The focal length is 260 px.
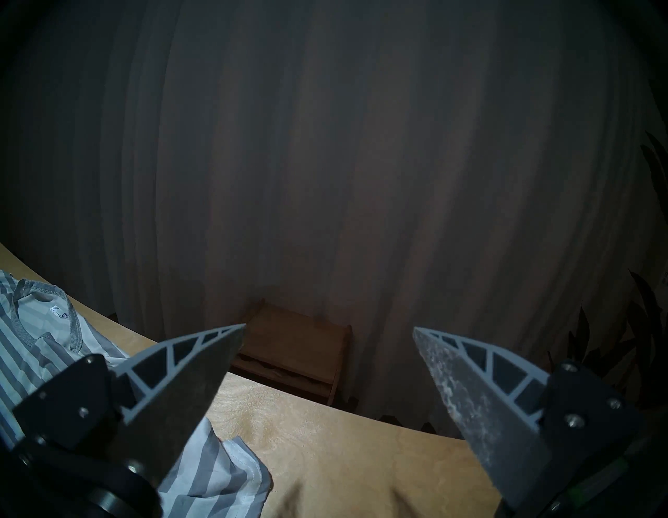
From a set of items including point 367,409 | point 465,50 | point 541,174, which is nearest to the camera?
point 465,50

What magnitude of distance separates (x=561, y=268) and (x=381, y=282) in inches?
22.20

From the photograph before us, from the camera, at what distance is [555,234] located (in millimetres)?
652

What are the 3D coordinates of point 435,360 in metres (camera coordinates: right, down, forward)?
(0.041, 0.040, 0.095)

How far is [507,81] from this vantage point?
0.56 m

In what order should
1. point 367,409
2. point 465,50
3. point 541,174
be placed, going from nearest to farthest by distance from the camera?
point 465,50 < point 541,174 < point 367,409

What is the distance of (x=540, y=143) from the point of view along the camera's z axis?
1.930 feet

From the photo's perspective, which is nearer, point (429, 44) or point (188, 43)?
point (429, 44)

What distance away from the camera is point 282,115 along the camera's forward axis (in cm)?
74.8

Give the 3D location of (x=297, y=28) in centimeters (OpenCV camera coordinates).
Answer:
(-9.5, -66.9, 64.7)

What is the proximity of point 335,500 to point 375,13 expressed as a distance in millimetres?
989

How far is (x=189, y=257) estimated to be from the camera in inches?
38.23

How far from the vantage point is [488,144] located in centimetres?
62.8

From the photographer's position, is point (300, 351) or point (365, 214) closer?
point (365, 214)

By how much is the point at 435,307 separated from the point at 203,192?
89.5 cm

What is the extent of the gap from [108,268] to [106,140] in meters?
0.59

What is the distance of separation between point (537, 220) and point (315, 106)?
72.6 centimetres

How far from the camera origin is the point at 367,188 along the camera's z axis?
0.76 meters

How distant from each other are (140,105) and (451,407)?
1.13m

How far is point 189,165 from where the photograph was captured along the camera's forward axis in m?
0.84

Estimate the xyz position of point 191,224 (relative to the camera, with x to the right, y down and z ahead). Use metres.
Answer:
(-0.521, -0.125, 0.923)

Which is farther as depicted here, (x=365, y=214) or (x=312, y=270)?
(x=312, y=270)

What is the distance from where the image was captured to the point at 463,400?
0.07 m
